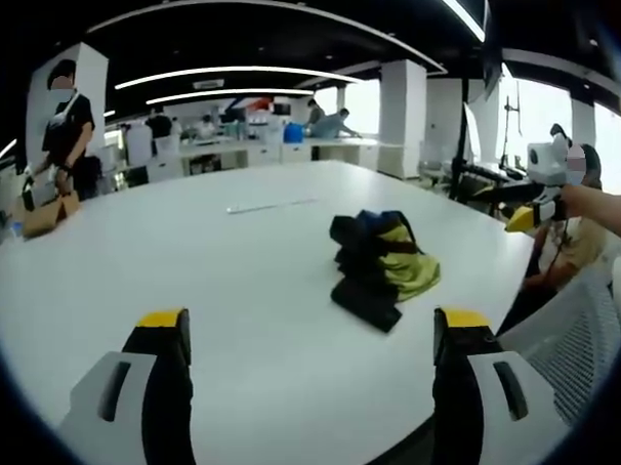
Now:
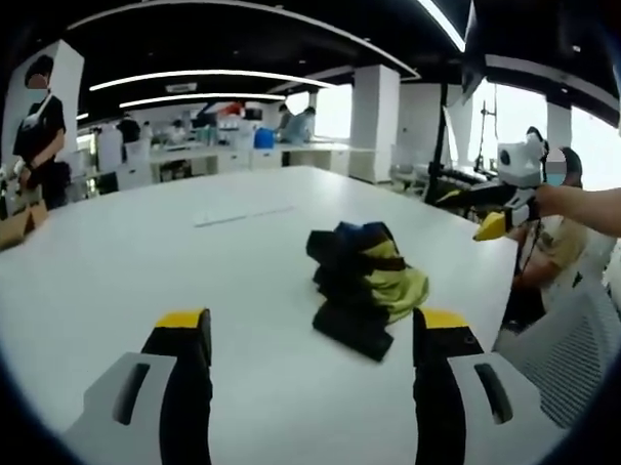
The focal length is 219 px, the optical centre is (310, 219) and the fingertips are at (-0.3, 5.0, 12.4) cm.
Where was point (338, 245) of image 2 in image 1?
[359, 230]
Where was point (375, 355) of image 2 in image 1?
[384, 327]
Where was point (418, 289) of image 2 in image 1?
[429, 273]
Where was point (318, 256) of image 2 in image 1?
[340, 239]
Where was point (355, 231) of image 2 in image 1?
[374, 219]
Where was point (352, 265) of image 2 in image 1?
[370, 248]
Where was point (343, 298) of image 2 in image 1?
[360, 277]
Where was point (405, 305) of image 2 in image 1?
[415, 286]
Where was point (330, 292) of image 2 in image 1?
[349, 270]
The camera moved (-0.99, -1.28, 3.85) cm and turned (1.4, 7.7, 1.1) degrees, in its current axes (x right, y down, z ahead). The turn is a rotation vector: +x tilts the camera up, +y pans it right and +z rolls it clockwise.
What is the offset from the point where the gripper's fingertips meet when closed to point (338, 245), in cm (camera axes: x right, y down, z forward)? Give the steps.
In image 1: (359, 230)
Lens distortion: too large to triangulate
Estimated depth ≈ 29.0 cm
Right of the camera = (x − centre x) × depth / focal length = (338 − 310) × 29.0 / 219 = 3.7 cm
Down from the camera = (y − centre y) × depth / focal length = (245 − 219) × 29.0 / 219 = 3.4 cm
From the fingertips = (right, down, depth) − fingertips = (3.7, 3.4, 29.0) − (-0.3, 5.0, 12.4) = (4.0, -1.6, 16.6) cm
Between the fingers? no
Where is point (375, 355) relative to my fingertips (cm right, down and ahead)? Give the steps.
In image 1: (384, 327)
Lens distortion: too large to triangulate
Estimated depth ≈ 19.2 cm
Right of the camera ≈ 6.9 cm
Down from the camera ≈ 14.6 cm
From the fingertips = (right, down, depth) − fingertips = (6.9, 14.6, 19.2) − (-0.3, 5.0, 12.4) = (7.2, 9.6, 6.8) cm
Between the fingers? no
